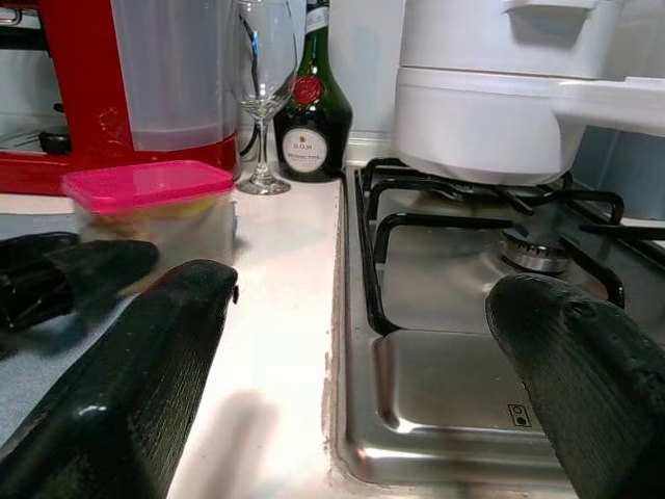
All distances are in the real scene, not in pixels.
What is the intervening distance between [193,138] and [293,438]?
34.9 centimetres

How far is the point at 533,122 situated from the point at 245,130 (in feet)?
1.203

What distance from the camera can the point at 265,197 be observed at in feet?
1.563

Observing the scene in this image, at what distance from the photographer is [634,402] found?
0.059 metres

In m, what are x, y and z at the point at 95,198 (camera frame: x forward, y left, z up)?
(0.222, 0.126, 0.026)

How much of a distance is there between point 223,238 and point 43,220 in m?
0.196

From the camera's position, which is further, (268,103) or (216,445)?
(268,103)

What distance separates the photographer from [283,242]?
1.175ft

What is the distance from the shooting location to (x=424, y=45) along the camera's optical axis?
0.383 m

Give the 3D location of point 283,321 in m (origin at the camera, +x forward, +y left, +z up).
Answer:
(0.248, 0.029, -0.044)

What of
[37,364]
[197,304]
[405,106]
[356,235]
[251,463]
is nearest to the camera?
[197,304]

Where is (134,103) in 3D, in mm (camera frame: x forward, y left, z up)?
(398, 188, 137)

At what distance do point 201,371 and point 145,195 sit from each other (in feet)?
0.588

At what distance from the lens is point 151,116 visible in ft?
1.329

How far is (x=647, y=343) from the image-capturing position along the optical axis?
0.215ft

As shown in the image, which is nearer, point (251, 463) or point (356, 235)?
point (251, 463)

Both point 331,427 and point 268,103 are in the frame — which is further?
point 268,103

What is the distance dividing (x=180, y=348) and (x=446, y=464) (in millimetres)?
124

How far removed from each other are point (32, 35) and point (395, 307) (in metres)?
0.481

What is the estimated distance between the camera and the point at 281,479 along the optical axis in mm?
155

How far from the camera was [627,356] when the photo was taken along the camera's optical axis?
0.208 feet

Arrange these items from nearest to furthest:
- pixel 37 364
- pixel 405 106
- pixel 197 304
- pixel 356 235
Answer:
pixel 197 304, pixel 37 364, pixel 356 235, pixel 405 106

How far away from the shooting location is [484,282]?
28.9 cm
